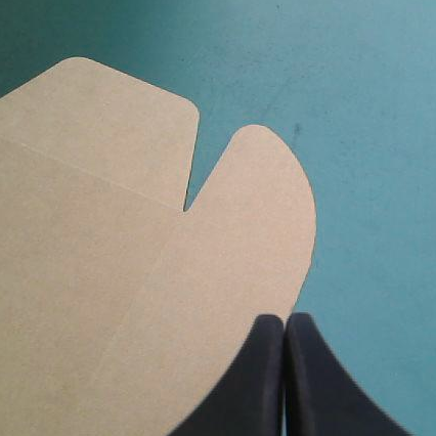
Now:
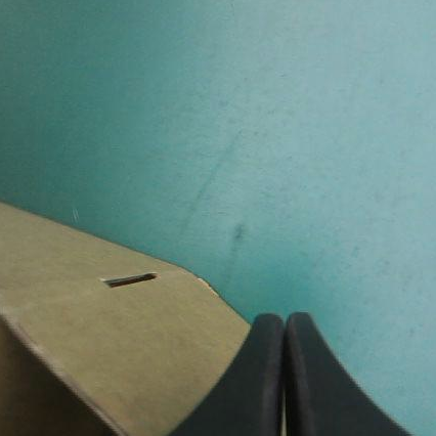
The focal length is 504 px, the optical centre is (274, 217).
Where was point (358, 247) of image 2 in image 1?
[382, 140]
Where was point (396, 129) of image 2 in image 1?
[396, 81]
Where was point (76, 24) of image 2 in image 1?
[192, 11]
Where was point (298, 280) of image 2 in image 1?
[346, 157]
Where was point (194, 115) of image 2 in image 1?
[270, 63]
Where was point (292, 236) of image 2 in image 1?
[339, 132]
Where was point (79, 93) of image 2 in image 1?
[194, 46]
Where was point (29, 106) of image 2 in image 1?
[160, 49]
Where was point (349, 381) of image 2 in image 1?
on the gripper
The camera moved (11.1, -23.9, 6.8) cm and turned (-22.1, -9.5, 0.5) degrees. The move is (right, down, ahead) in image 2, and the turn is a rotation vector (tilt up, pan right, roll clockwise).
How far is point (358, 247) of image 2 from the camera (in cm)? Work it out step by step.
Same point in image 1: (382, 140)
Lens distortion: small
Corrected for the turn = (382, 140) rotated by (22.1, 9.5, -0.5) degrees = (498, -97)
Shift in y = -97 − 247 = -344 px
Pixels from centre = -97 − 217 = -314 px
Depth = (focal length × move down − pixels from centre × move ahead) ÷ shift = (504 × (-23.9) − (-314) × 6.8) ÷ (-344) = (-12045.6 − (-2135.2)) ÷ (-344) = -9910.4 ÷ (-344) = 28.8 cm
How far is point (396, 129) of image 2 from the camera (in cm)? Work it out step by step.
Same point in image 1: (396, 81)
Lens distortion: small
Corrected for the turn = (396, 81) rotated by (22.1, 9.5, -0.5) degrees = (527, -187)
Shift in y = -187 − 129 = -316 px
Pixels from centre = -187 − 217 = -404 px
Depth = (focal length × move down − pixels from centre × move ahead) ÷ shift = (504 × (-23.9) − (-404) × 6.8) ÷ (-316) = (-12045.6 − (-2747.2)) ÷ (-316) = -9298.4 ÷ (-316) = 29.4 cm
